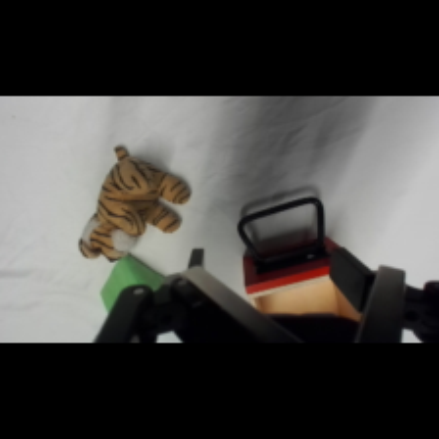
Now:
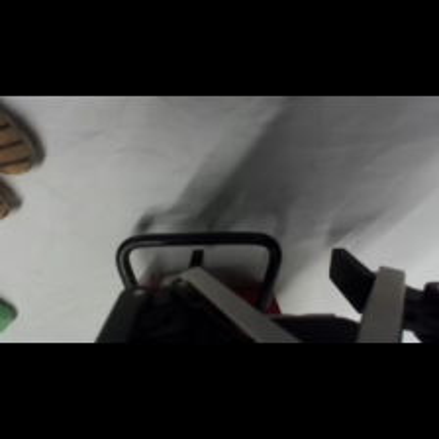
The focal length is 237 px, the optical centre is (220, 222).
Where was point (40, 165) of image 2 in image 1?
[190, 197]
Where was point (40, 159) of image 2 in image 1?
[190, 194]
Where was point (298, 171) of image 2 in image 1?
[315, 161]
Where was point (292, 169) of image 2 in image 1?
[311, 161]
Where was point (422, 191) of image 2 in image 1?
[390, 149]
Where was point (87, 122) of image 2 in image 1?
[209, 171]
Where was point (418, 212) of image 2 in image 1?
[394, 162]
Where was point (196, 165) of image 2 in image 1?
[262, 175]
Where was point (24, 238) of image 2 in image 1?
[184, 238]
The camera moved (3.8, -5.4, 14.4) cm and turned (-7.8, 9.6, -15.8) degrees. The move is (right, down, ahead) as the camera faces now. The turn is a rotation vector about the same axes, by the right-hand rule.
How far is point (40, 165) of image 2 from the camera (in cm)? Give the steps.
Same point in image 1: (190, 197)
Lens distortion: small
Without the rotation = (190, 197) rotated by (7.8, -9.6, 15.8) degrees = (161, 149)
Parallax in x = 161 − 40 = 121 px
Pixels from centre = 161 − 220 = -59 px
Depth = (focal length × move right − pixels from centre × move ahead) / parallax = (237 × 3.8 − (-59) × 14.4) / 121 = (900.6 − (-849.6)) / 121 = 1750.2 / 121 = 14.5 cm
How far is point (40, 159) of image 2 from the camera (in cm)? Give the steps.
Same point in image 1: (190, 194)
Lens distortion: small
Without the rotation = (190, 194) rotated by (7.8, -9.6, 15.8) degrees = (161, 146)
Parallax in x = 161 − 40 = 121 px
Pixels from centre = 161 − 220 = -59 px
Depth = (focal length × move right − pixels from centre × move ahead) / parallax = (237 × 3.8 − (-59) × 14.4) / 121 = (900.6 − (-849.6)) / 121 = 1750.2 / 121 = 14.5 cm
